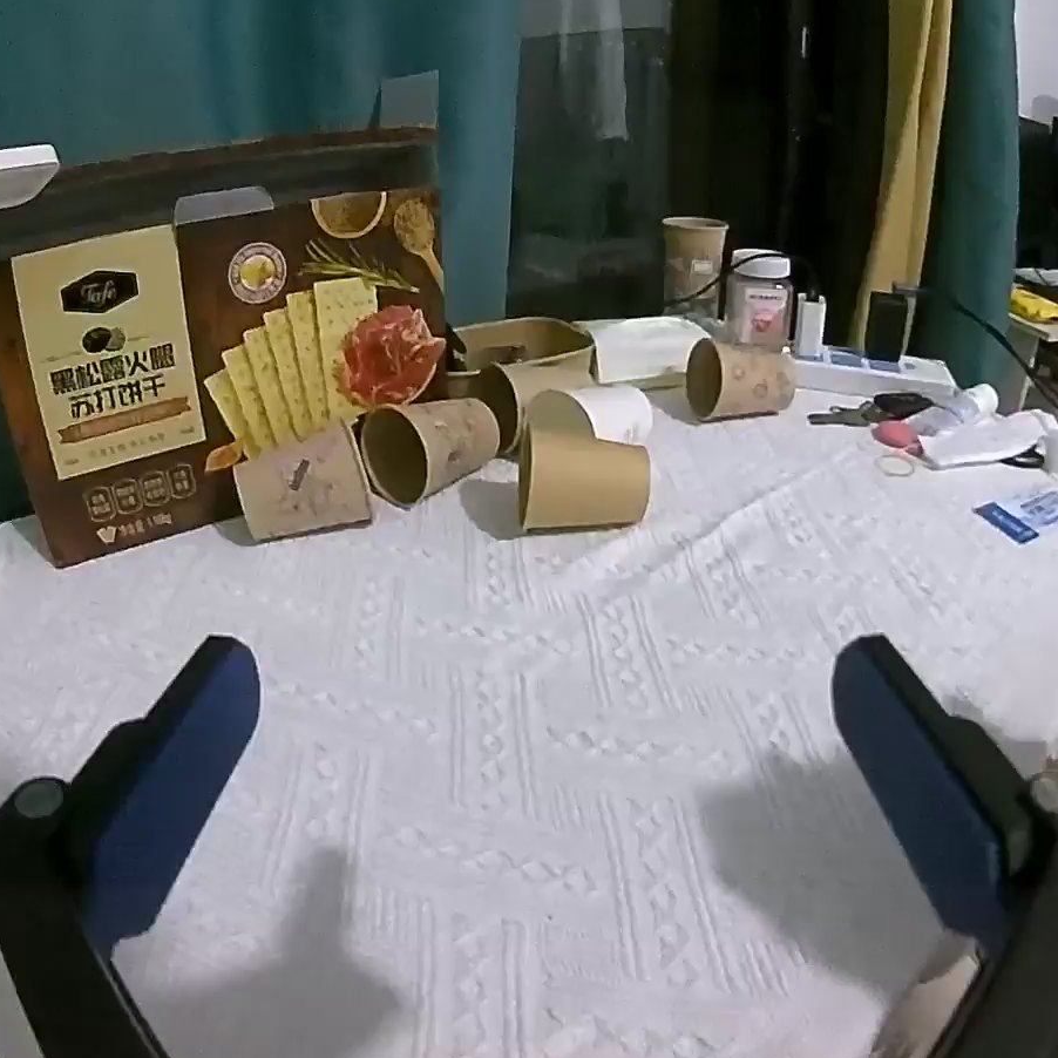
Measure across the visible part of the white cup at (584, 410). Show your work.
Real size ≈ 9.9 cm
Endpoints: (528, 406), (652, 416)
Size in the image = √((652 - 528)² + (416 - 406)²) = 124 px
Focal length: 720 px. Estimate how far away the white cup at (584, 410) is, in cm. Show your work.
Depth = focal length × real size / size in the image = 720 × 9.9 / 124 = 57.5 cm
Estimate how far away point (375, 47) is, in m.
0.535
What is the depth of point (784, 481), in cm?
54.4
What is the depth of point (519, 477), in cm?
50.4
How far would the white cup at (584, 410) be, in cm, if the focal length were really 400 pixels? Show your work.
Depth = focal length × real size / size in the image = 400 × 9.9 / 124 = 31.9 cm
